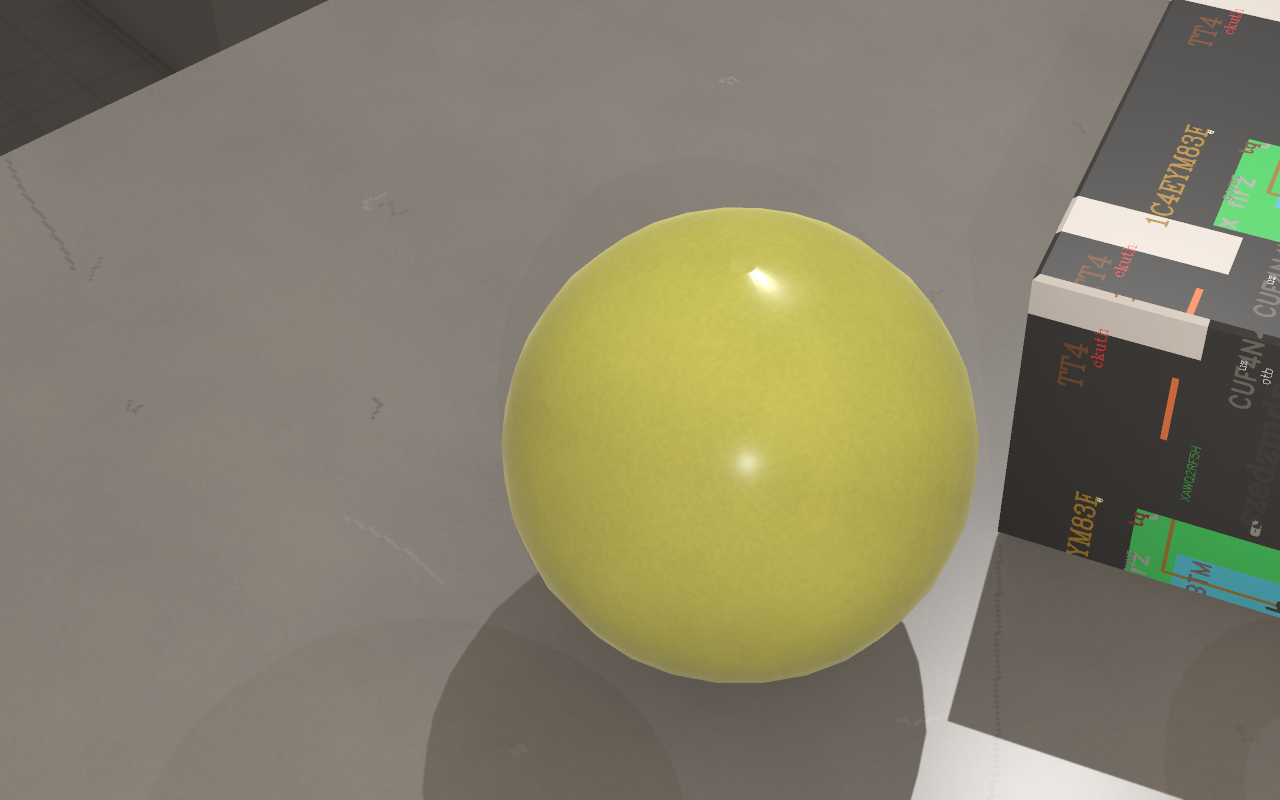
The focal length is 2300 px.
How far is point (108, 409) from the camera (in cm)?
37.9
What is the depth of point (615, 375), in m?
0.297
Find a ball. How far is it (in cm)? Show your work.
Location: (740, 445)
Endpoints: (502, 445), (979, 445)
Size in the image = 979 - 502 = 477 px
Real size: about 6.5 cm
Distance = focal length * real size / size in the image = 2300 * 6.5 / 477 = 31.3 cm
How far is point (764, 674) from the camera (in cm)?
31.2
